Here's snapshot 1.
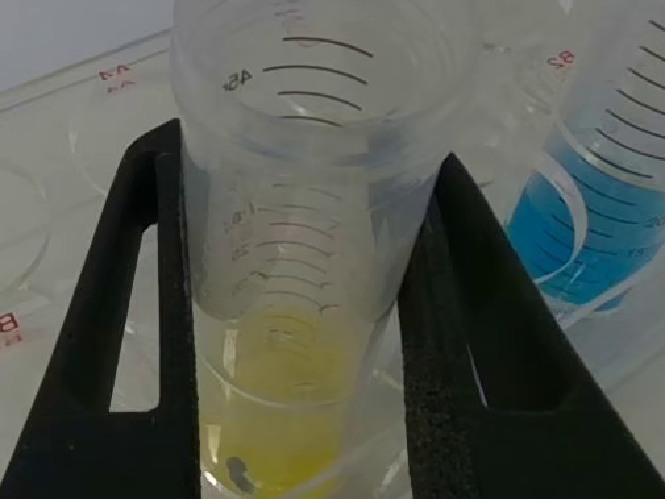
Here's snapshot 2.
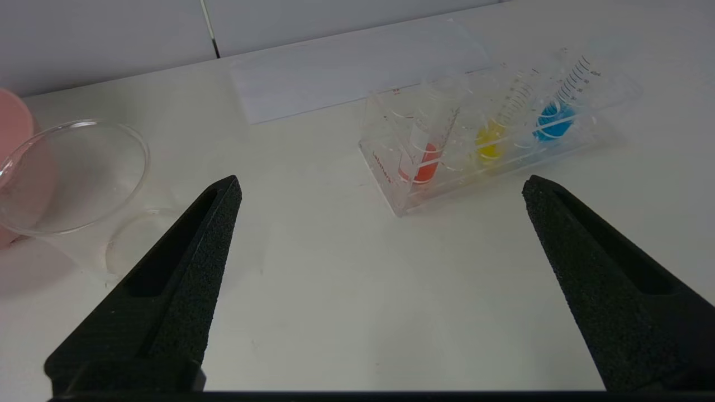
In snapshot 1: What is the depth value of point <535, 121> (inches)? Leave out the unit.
9.8
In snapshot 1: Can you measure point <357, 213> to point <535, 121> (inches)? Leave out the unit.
6.5
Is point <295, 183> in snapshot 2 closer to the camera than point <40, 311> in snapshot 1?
No.
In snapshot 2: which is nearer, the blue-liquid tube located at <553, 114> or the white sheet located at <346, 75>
blue-liquid tube
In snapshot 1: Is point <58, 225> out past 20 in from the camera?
No.
